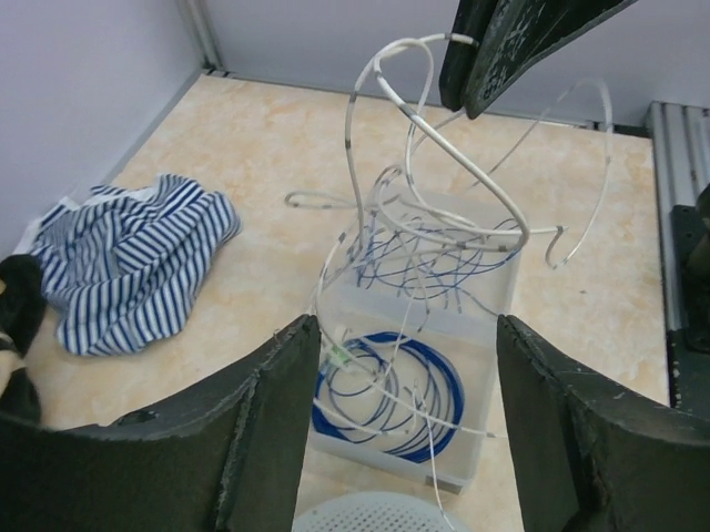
<question>Identify the one closer to the camera: the surface at (142, 285) or the surface at (602, 58).</question>
<answer>I'd say the surface at (142, 285).</answer>
<question>How far into the scene is the surface at (205, 356), counting from the camera?</question>
<answer>Depth: 51 centimeters.</answer>
<question>depth from camera for the surface at (186, 207)</question>
<answer>Around 57 centimeters.</answer>
